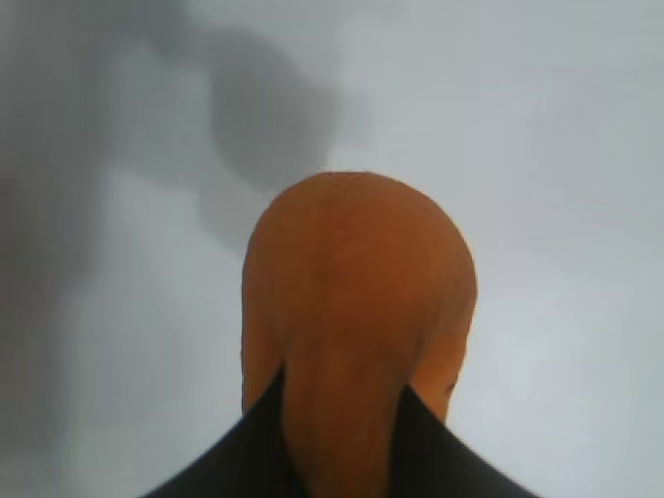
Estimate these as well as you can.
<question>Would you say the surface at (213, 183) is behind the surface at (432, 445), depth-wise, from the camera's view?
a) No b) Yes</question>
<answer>b</answer>
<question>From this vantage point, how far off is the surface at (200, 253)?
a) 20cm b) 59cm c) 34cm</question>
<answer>c</answer>
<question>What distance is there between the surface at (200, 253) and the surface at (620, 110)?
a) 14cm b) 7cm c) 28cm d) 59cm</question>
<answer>c</answer>
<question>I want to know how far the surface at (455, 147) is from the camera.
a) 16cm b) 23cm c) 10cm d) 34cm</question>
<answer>d</answer>
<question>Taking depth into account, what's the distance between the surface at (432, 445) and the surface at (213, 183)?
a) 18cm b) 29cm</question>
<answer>b</answer>
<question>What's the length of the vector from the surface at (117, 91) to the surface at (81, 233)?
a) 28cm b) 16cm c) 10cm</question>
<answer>c</answer>
